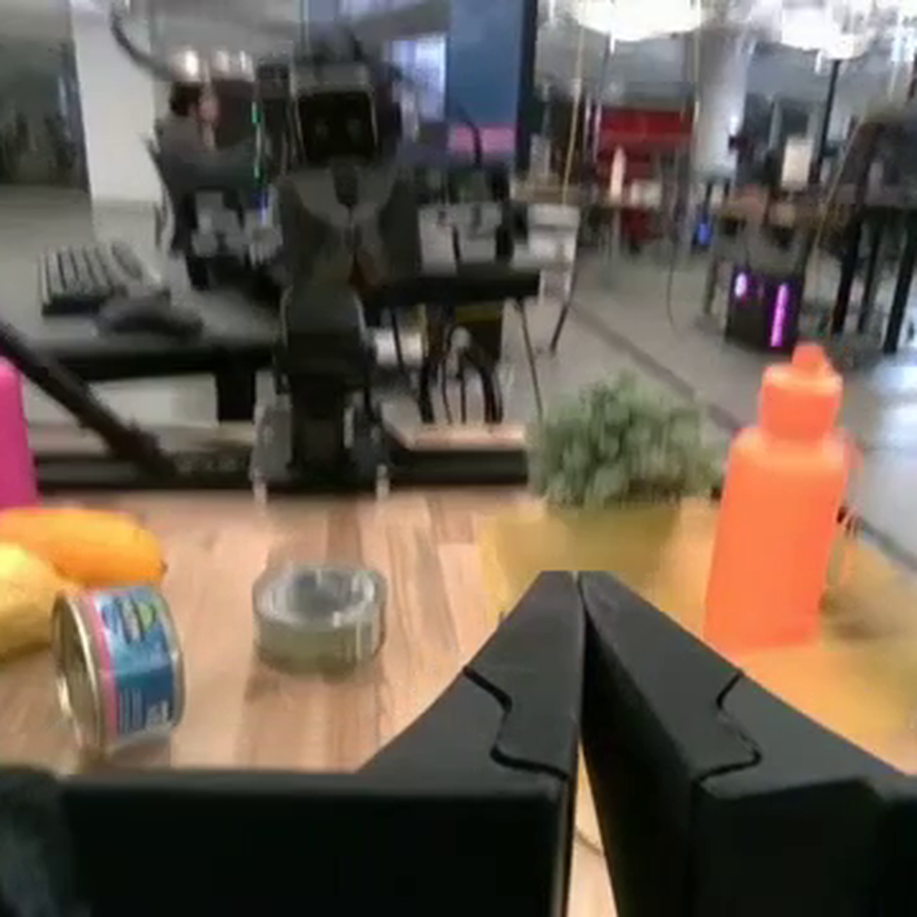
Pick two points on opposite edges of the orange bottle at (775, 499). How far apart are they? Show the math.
Real size ≈ 6.8 cm
Edge pixels: (725, 491), (836, 510)
Size in pixels = √((836 − 725)² + (510 − 491)²) = 113 px
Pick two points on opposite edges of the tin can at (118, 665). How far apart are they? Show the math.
Real size ≈ 7.7 cm
Edge pixels: (111, 589), (127, 746)
Size in pixels = √((127 − 111)² + (746 − 589)²) = 158 px
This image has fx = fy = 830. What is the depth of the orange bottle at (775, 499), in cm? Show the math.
Distance from the camera = focal length × real size ÷ size in pixels = 830 × 6.8 ÷ 113 = 49.9 cm
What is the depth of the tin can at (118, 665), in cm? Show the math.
Distance from the camera = focal length × real size ÷ size in pixels = 830 × 7.7 ÷ 158 = 40.4 cm
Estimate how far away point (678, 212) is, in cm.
552.9
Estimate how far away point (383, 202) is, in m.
0.44
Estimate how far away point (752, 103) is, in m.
5.27
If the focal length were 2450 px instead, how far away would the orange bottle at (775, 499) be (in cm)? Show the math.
Distance from the camera = focal length × real size ÷ size in pixels = 2450 × 6.8 ÷ 113 = 147.4 cm
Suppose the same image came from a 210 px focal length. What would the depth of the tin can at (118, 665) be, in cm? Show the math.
Distance from the camera = focal length × real size ÷ size in pixels = 210 × 7.7 ÷ 158 = 10.2 cm
